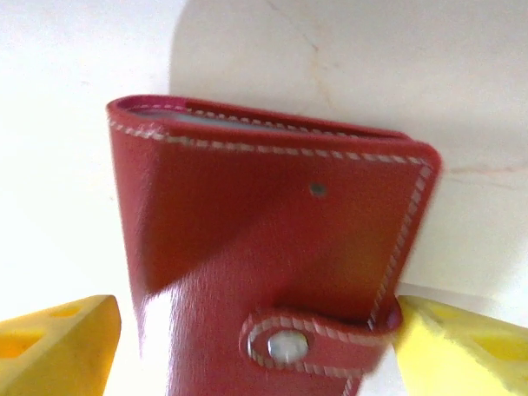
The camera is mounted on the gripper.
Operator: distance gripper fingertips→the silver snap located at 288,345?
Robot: Roughly 0.6 in
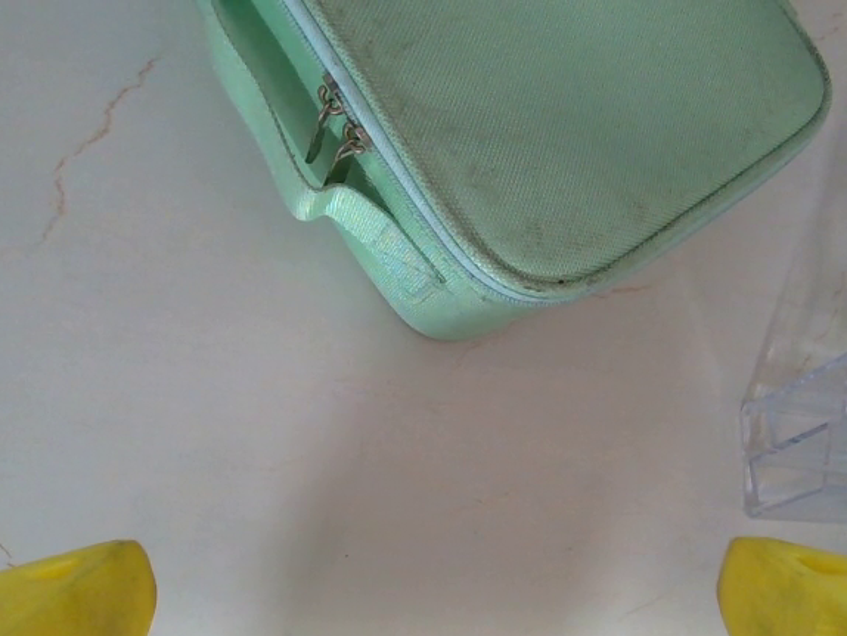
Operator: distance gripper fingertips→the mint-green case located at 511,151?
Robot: Roughly 5.9 in
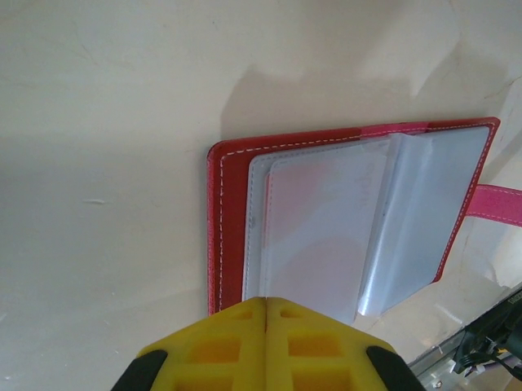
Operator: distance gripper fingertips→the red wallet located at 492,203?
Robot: Roughly 6.6 in
